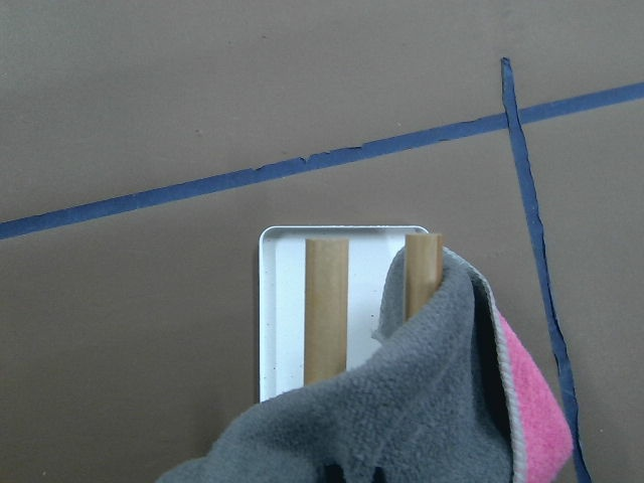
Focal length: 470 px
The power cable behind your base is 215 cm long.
**Question:** Please give distance of the spot at pixel <453, 262> from the cloth at <423, 413>.
**Answer:** My estimate is 5.5cm.

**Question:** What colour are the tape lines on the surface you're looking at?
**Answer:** Dark blue

**Question:** Let me know whether the rods at <325, 306> is farther from the camera than 10cm.
**Answer:** Yes.

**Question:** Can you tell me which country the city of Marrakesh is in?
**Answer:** Morocco

**Question:** Out of the spot at pixel <453, 262> and the spot at pixel <54, 230>, which is closer in?
**Answer:** Looks like the spot at pixel <453, 262>.

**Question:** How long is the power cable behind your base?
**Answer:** 215 cm

**Question:** depth check: the cloth at <423, 413> vs the spot at pixel <284, 337>, which is farther
**Answer:** It's the spot at pixel <284, 337>.

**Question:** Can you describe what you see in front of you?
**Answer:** I see a grey and pink cloth lying partly over a shallow tray, with two light brown, wood-like strips sticking out from behind the cloth. They are on a brownish-grey surface marked with lines of tape.

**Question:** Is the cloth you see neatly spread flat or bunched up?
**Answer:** The cloth is bunched up.

